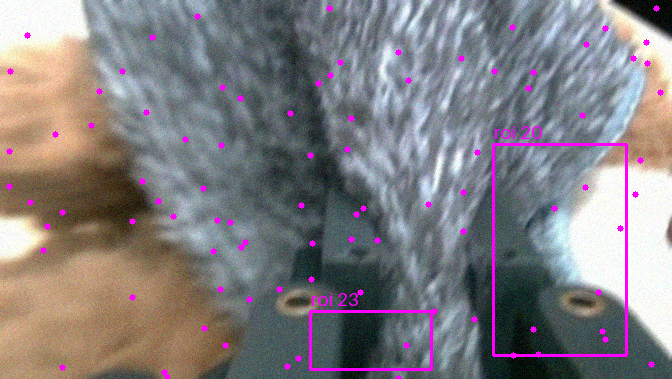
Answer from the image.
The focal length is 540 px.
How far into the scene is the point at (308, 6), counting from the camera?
4.0 inches.
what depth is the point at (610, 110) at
4.2 inches.
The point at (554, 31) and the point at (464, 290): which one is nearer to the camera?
The point at (464, 290).
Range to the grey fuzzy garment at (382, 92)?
3.7 inches.
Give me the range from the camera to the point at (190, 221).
3.9 inches.
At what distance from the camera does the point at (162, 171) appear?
3.9 inches.
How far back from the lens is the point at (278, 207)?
4.1 inches.
